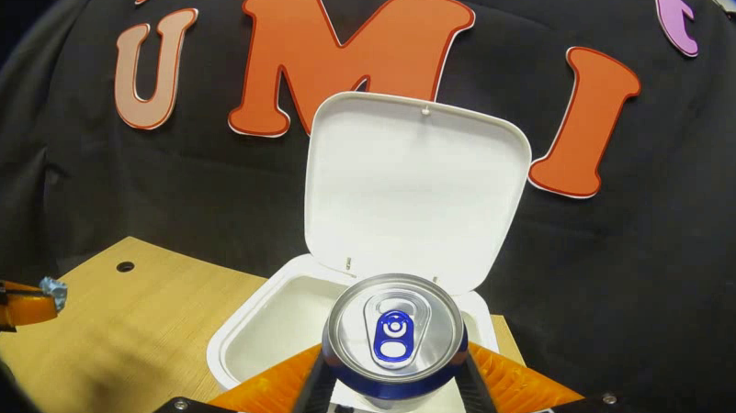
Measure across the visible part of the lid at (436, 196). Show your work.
True size ≈ 18.9 cm
Opposite edges: (307, 173), (515, 211)
Size in pixels = √((515 − 307)² + (211 − 173)²) = 211 px
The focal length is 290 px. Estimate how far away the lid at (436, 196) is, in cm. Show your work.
Distance = focal length × true size / size in pixels = 290 × 18.9 / 211 = 26.0 cm
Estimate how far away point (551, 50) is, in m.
0.320
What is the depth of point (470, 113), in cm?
21.0
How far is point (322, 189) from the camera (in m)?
0.265
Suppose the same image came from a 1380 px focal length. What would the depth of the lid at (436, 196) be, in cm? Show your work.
Distance = focal length × true size / size in pixels = 1380 × 18.9 / 211 = 123.6 cm
